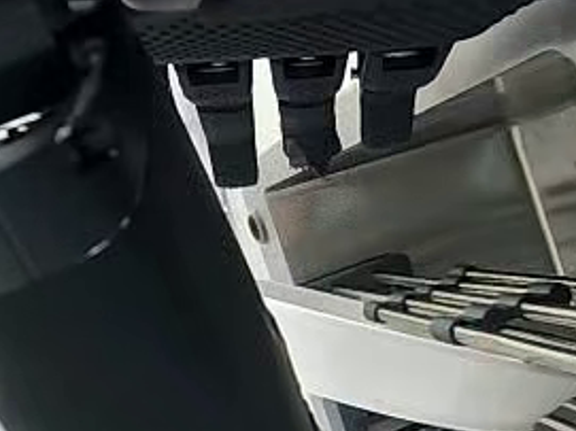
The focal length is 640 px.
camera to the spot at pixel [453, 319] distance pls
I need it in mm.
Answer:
Estimated at 232 millimeters.
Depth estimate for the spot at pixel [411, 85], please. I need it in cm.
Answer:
It's roughly 13.6 centimeters from the lens.
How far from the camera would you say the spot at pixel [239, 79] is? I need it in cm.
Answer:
That's 13.2 centimeters.
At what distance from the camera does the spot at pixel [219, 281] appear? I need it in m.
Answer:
It's about 0.063 meters away.
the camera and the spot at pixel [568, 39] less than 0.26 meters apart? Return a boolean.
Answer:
true
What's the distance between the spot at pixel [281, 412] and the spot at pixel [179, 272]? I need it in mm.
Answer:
~23 millimeters
